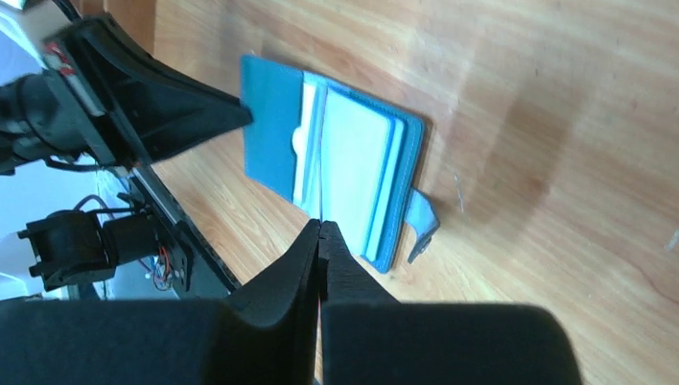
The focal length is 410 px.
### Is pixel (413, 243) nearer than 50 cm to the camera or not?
Yes.

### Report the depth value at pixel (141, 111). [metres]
0.287 m.

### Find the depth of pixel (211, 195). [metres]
0.443 m.

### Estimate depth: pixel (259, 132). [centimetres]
32.6 cm.

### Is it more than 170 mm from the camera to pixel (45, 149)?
Yes.

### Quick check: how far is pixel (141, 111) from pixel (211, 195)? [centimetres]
16.7 cm.

